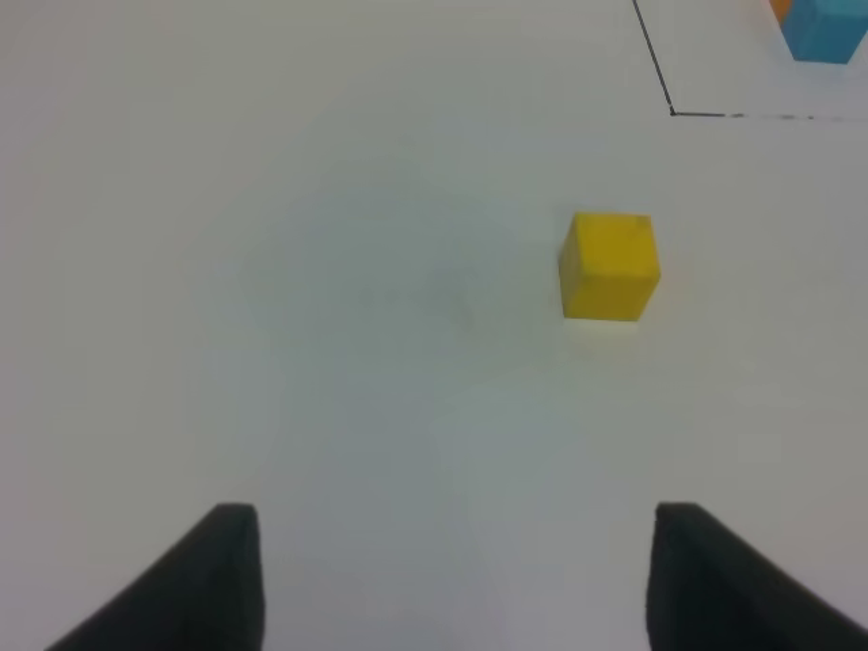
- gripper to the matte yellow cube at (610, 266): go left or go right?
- Right, I think.
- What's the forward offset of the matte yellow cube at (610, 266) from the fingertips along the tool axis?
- Close to 0.270 meters.
